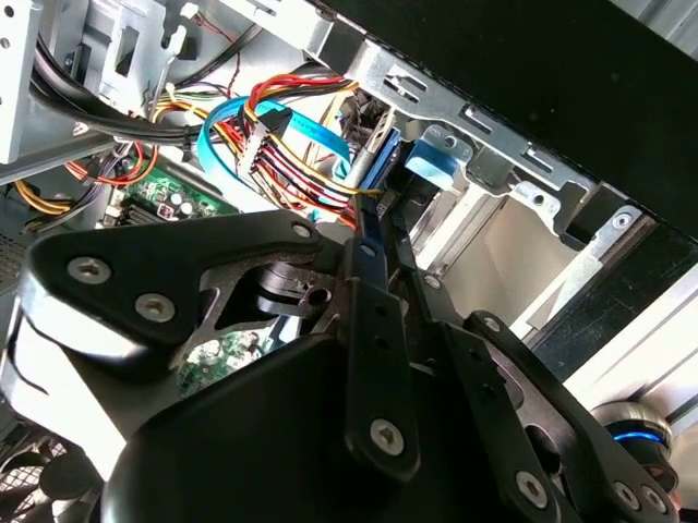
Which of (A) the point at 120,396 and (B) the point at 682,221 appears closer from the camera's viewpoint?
(A) the point at 120,396

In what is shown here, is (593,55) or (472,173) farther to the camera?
(472,173)

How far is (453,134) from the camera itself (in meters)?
0.138

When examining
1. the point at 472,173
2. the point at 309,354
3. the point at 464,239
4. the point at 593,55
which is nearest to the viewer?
the point at 309,354

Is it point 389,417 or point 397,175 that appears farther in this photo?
point 397,175

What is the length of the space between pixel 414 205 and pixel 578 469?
0.314 ft

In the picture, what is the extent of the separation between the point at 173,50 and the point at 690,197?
24.4cm

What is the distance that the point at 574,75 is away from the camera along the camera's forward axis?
0.113m

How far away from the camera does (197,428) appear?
6.0 cm

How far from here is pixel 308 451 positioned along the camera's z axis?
0.065 meters

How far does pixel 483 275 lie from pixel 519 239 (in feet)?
0.124

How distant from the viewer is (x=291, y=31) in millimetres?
122

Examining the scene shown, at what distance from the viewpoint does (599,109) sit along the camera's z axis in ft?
0.379

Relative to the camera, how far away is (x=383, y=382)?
0.074m

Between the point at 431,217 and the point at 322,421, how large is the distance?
110 mm

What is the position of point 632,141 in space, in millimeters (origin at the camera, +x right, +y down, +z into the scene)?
(79, -33, 118)

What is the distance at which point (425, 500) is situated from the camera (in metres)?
0.065

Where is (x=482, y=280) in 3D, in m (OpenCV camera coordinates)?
(0.083, 0.013, 0.264)

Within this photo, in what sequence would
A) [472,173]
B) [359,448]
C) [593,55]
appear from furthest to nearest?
[472,173] → [593,55] → [359,448]

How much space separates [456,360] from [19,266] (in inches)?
13.16

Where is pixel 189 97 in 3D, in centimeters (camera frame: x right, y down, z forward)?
(-10.2, -10.5, 27.7)

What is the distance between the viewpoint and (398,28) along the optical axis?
0.113m

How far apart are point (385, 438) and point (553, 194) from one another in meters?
0.110
